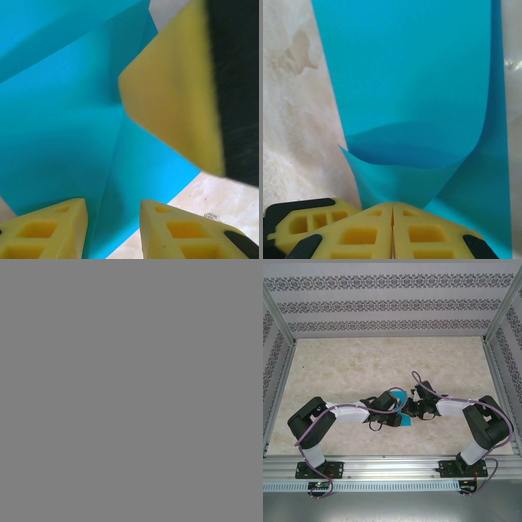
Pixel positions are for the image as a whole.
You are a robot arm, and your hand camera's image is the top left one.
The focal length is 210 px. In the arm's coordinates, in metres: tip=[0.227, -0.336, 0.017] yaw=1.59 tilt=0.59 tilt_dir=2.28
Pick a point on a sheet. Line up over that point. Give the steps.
Sheet: at (49, 124)
Going straight down, the gripper lands at: (106, 204)
Gap right in the picture ≈ -0.025 m
Gap up in the picture ≈ 0.037 m
Picture right, in the arm's axes = (cos(yaw), sin(yaw)) = (cos(1.59), sin(1.59)) = (-0.019, 1.000)
Picture up, in the arm's axes = (-sin(yaw), cos(yaw)) = (-1.000, -0.019)
Move = gap right × picture right + gap up × picture up = -0.025 × (-0.019, 1.000) + 0.037 × (-1.000, -0.019) = (-0.037, -0.026) m
Target = tip + move = (0.227, -0.336) + (-0.037, -0.026) = (0.190, -0.362) m
Distance to move = √((-0.037)² + (-0.026)²) = 0.045 m
Lined up to begin with (within 0.02 m)? 0.045 ≥ 0.02, so no
